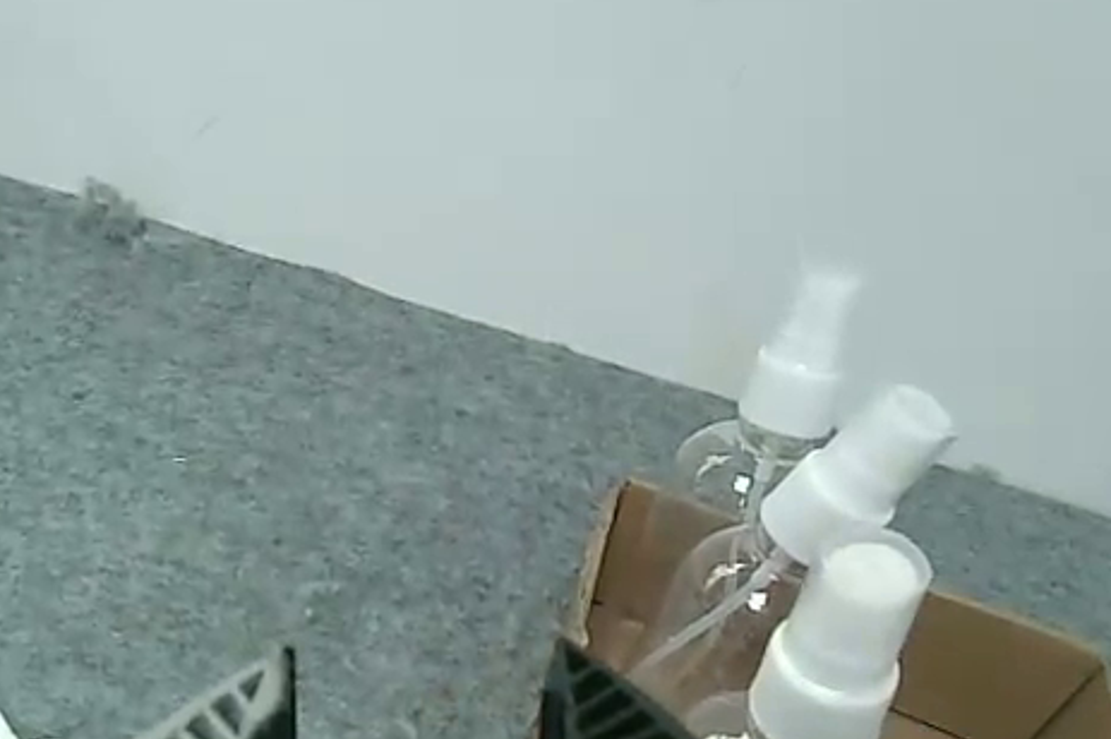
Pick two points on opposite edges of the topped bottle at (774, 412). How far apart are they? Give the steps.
Physical span ≈ 6.3 cm
Edges: (709, 504), (851, 305)
Apparent span = √((851 − 709)² + (504 − 305)²) = 244 px
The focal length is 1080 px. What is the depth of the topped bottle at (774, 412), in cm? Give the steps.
Depth = focal length × physical span ÷ apparent span = 1080 × 6.3 ÷ 244 = 27.9 cm
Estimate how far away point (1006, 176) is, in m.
0.40
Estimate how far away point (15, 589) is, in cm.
31.6
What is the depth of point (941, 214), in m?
0.42
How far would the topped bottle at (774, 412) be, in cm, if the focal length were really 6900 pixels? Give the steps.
Depth = focal length × physical span ÷ apparent span = 6900 × 6.3 ÷ 244 = 178.2 cm
